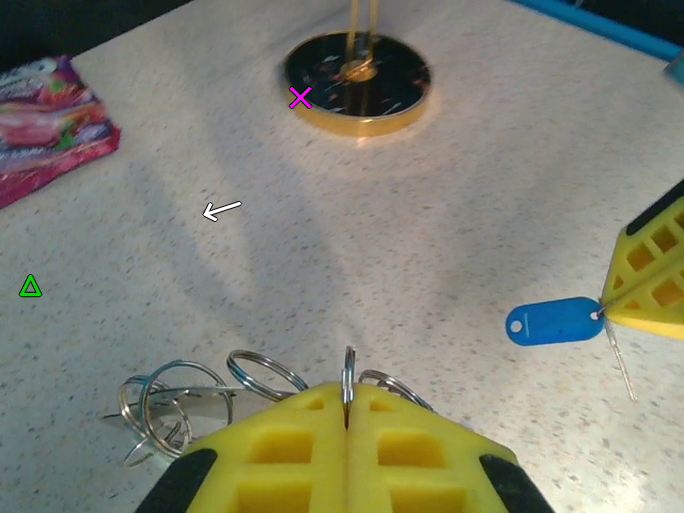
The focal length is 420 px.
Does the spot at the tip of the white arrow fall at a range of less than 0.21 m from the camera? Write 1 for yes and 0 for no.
0
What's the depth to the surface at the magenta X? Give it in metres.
It's 0.400 m away.
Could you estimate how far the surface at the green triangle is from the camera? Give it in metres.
I'd estimate 0.301 m.
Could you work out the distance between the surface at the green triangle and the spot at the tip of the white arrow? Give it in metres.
Just about 0.135 m.
